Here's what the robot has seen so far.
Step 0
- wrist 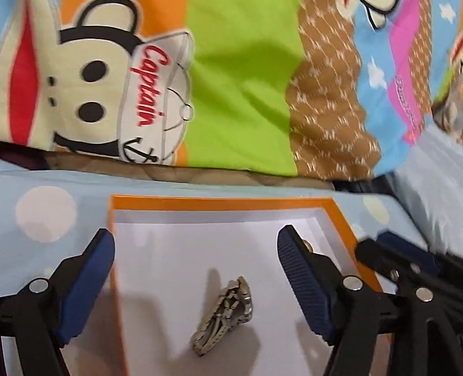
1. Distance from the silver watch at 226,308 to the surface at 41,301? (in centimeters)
12.7 cm.
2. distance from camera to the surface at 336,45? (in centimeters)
33.0 cm.
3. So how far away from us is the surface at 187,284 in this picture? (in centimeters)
17.4 cm.
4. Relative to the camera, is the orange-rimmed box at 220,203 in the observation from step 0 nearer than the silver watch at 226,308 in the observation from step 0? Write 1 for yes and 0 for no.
0
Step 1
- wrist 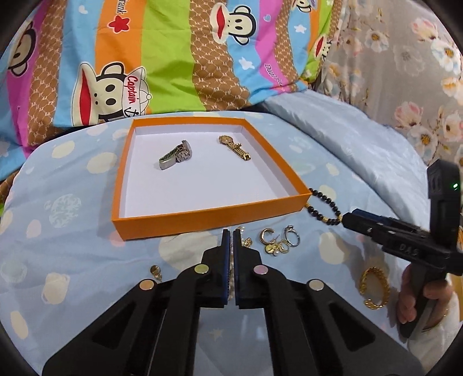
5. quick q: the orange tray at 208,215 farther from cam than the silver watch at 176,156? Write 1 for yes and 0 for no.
0
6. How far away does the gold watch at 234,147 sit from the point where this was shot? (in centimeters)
28.2 cm.
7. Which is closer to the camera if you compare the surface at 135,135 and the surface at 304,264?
The surface at 304,264.
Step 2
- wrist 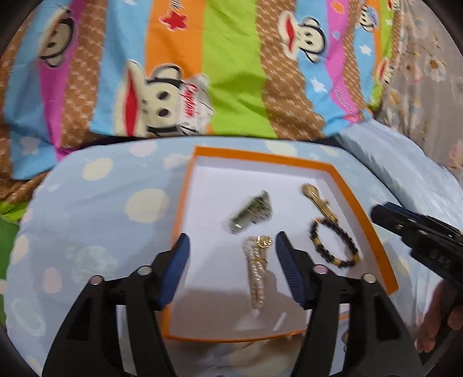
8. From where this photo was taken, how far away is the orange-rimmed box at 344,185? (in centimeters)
21.1 cm.
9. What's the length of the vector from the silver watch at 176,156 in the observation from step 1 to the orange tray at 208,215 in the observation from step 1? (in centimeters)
11.5 cm.
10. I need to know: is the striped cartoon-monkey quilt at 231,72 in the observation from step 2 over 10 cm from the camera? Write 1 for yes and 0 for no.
1
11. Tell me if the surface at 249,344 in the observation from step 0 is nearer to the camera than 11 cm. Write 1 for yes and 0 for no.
0
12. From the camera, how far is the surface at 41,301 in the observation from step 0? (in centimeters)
6.0 cm.
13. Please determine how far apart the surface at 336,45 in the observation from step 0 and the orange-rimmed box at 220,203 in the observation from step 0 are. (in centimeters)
28.7 cm.
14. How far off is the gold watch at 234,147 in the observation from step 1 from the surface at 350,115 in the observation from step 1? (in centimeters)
78.8 cm.
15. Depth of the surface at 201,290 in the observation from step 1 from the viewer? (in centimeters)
6.6 cm.
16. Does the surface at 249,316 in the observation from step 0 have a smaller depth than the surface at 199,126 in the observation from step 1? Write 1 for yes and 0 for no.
1
